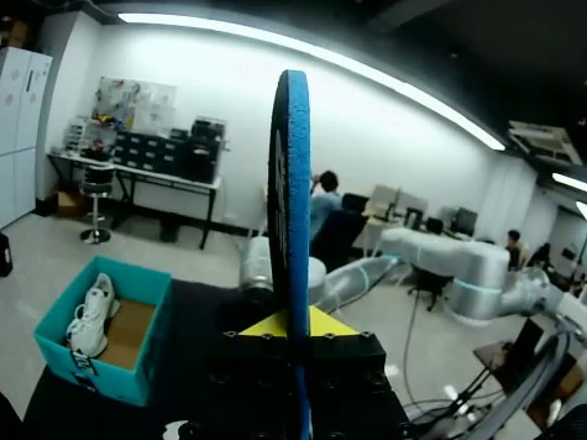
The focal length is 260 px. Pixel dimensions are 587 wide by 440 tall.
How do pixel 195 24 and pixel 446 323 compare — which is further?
pixel 446 323

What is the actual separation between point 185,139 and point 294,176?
9.308 ft

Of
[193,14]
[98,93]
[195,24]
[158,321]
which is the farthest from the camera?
[98,93]

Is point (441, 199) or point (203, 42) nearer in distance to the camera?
point (203, 42)

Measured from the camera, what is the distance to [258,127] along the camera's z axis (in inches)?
116.98

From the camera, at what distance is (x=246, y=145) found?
3.01m

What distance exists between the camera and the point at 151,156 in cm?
245.8

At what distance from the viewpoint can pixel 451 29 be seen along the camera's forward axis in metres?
2.04

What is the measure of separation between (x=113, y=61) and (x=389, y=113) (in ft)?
12.66

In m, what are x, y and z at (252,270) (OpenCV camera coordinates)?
(-0.087, 0.107, 0.549)

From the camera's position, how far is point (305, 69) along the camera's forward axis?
9.341 feet

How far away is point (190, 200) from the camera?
10.264ft

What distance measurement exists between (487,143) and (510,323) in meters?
2.95

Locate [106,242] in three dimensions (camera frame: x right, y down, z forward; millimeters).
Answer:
(-1932, 256, 2196)

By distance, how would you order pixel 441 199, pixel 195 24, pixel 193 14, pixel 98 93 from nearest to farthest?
pixel 193 14 → pixel 195 24 → pixel 98 93 → pixel 441 199

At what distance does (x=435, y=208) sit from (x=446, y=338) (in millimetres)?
2268

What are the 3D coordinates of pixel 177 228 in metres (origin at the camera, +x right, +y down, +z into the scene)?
(-1.464, 0.111, 3.066)

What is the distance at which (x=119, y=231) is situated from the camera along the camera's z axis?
2.49m

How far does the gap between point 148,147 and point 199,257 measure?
130.9 centimetres

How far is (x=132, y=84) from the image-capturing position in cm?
247.8

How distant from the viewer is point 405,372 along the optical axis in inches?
65.63

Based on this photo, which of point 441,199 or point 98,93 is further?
point 441,199

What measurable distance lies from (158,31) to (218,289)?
328.2cm
